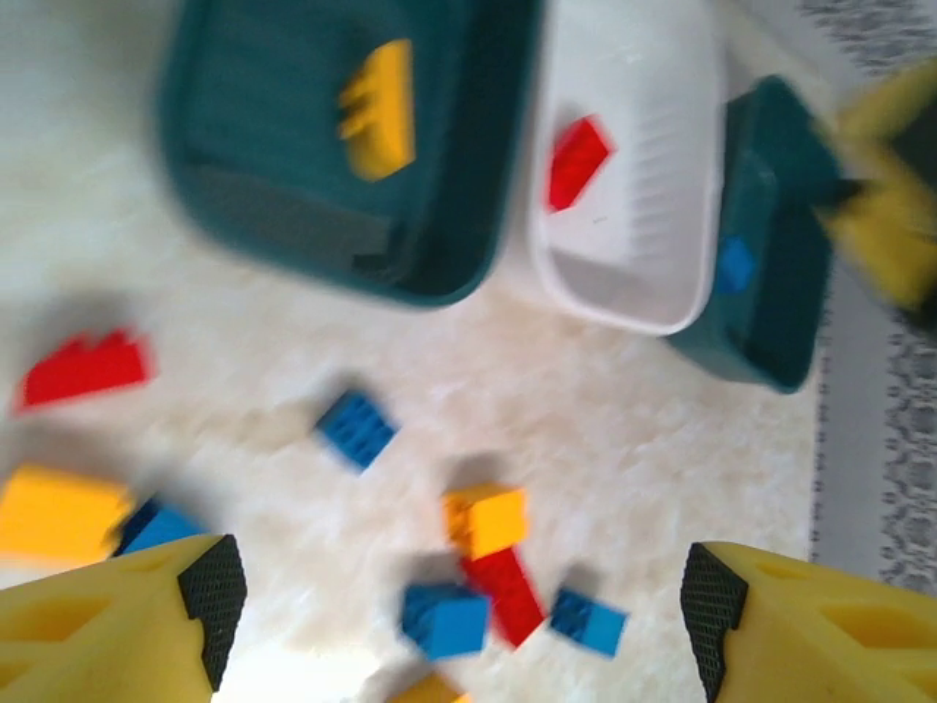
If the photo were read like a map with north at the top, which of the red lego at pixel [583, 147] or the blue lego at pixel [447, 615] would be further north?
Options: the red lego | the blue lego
the red lego
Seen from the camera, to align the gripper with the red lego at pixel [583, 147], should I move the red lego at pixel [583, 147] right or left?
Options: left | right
left
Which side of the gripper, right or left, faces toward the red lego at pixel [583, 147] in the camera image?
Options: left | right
right
